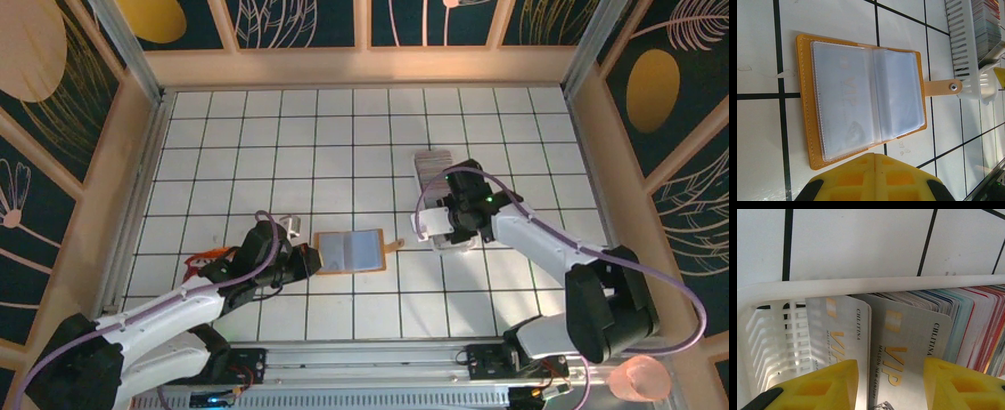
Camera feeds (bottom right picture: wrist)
How far ahead of the fingertips, in the direction they point, is the long white slotted tray seen at (876, 285)? 20 millimetres
In the gripper's camera frame: up or down to point at the long white slotted tray seen at (876, 285)? up
Sideways, where's the long white slotted tray seen at (876, 285) compared to the fingertips? left by 7 millimetres
